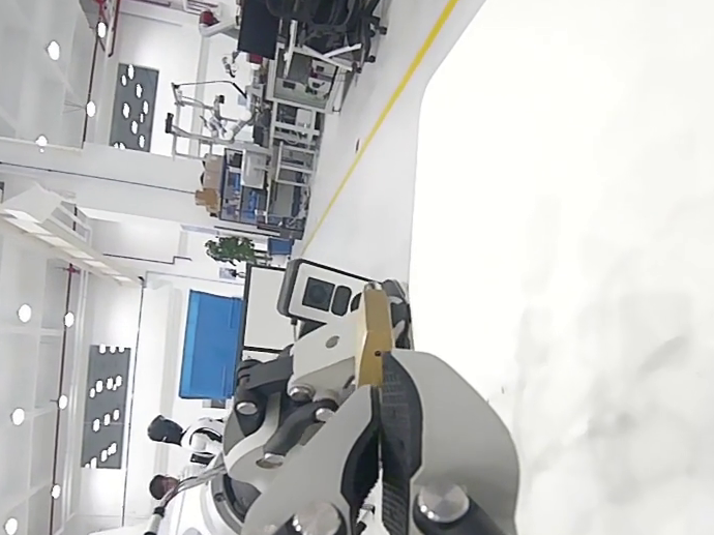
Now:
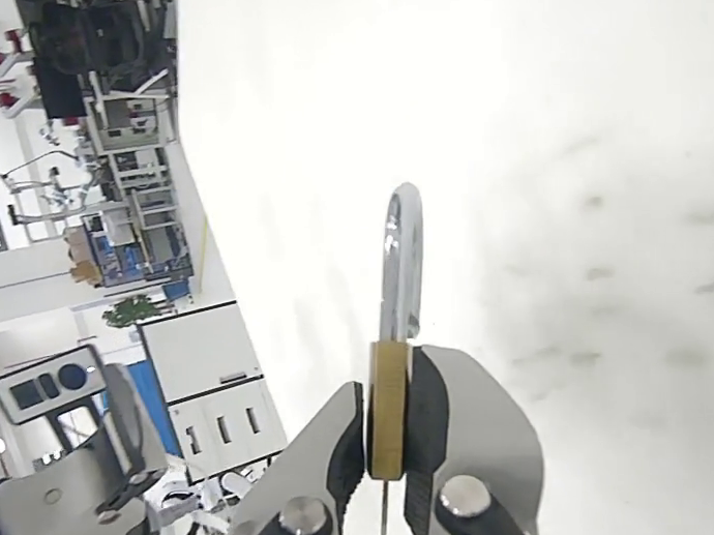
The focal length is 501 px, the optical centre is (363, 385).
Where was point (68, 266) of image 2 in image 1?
[196, 187]
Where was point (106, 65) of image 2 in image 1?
[309, 20]
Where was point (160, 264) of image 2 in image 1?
[276, 218]
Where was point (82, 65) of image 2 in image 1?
[287, 12]
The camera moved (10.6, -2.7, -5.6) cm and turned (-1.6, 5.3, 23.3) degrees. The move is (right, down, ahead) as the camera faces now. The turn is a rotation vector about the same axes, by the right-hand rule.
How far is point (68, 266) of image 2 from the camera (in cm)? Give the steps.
Match in image 1: (196, 187)
Lens distortion: too large to triangulate
Depth ≈ 491.2 cm
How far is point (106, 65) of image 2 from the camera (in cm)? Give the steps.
Match in image 1: (309, 20)
Lens distortion: too large to triangulate
Depth ≈ 382.6 cm
